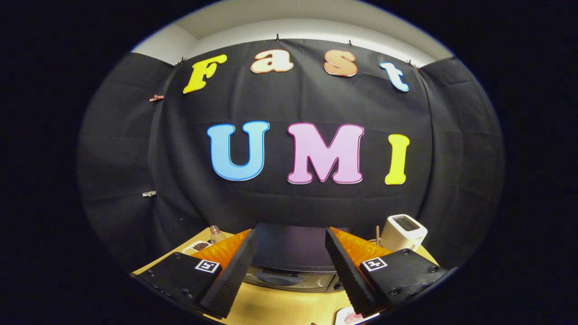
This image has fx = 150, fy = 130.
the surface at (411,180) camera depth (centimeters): 63.0
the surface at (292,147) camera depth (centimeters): 65.2
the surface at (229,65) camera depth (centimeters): 61.3
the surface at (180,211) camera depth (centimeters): 73.4
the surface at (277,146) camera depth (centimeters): 65.6
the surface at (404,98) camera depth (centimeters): 57.5
